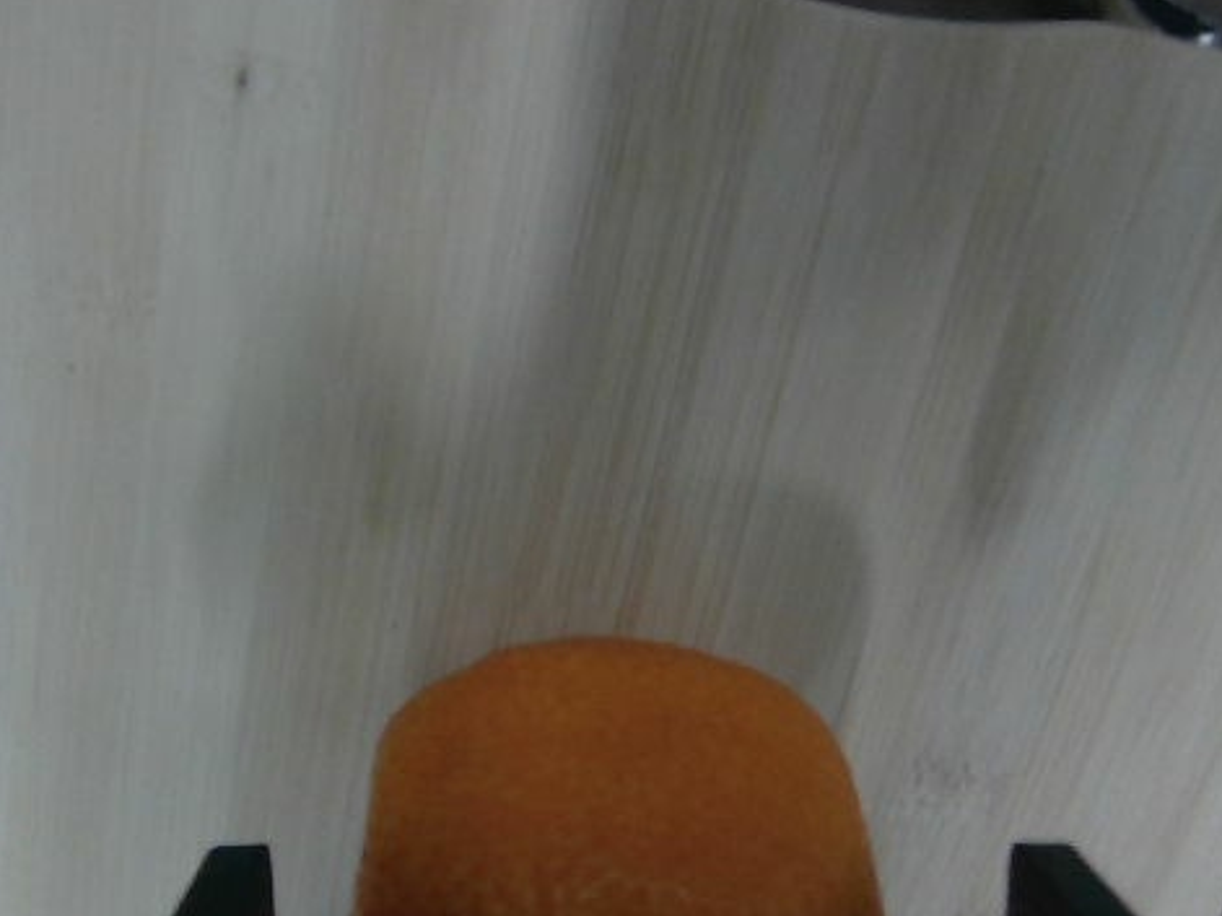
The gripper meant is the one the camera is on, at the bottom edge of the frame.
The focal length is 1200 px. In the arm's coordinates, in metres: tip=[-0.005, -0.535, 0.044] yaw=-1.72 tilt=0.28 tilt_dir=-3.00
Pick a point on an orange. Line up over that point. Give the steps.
Orange: at (618, 870)
Spot straight below the gripper: (597, 735)
Offset right in the image: about -0.005 m
Offset up in the image: about 0.018 m (measured parallel to the ground, though from here the point appears below the landing spot)
Image right, in the arm's axes = (cos(yaw), sin(yaw)) = (cos(-1.72), sin(-1.72)) = (-0.149, -0.989)
Image up, in the arm's axes = (-sin(yaw), cos(yaw)) = (0.989, -0.149)
Move = offset right * image right + offset up * image up = -0.005 * (-0.149, -0.989) + 0.018 * (0.989, -0.149) = (0.019, 0.002) m
Goal = tip + move = (-0.005, -0.535) + (0.019, 0.002) = (0.014, -0.533) m
Distance to move = sqrt(0.019^2 + 0.002^2) = 0.019 m
Lined up already (within 0.02 m)? 0.019 < 0.02, so yes
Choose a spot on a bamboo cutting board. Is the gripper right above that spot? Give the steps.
Bamboo cutting board: at (429, 273)
Spot straight below the gripper: (597, 735)
Offset right in the image: about -0.024 m
Offset up in the image: about 0.076 m
Image right, in the arm's axes = (cos(yaw), sin(yaw)) = (cos(-1.72), sin(-1.72)) = (-0.149, -0.989)
Image up, in the arm's axes = (-sin(yaw), cos(yaw)) = (0.989, -0.149)
Move = offset right * image right + offset up * image up = -0.024 * (-0.149, -0.989) + 0.076 * (0.989, -0.149) = (0.079, 0.012) m
Goal = tip + move = (-0.005, -0.535) + (0.079, 0.012) = (0.074, -0.523) m
Distance to move = sqrt(0.079^2 + 0.012^2) = 0.080 m
Lined up (within 0.02 m)? 0.080 >= 0.02, so no
